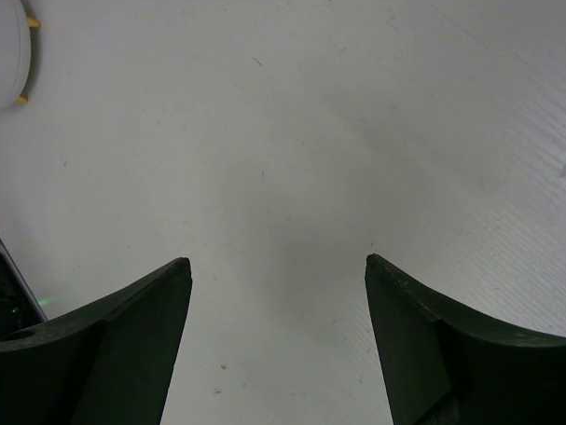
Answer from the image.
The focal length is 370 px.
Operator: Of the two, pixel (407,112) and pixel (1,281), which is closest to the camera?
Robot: pixel (407,112)
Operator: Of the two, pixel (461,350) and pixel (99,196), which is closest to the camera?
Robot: pixel (461,350)
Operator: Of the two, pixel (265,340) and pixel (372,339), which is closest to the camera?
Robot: pixel (372,339)
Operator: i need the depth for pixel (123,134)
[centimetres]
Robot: 35.5
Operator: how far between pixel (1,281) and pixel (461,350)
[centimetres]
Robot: 61.7
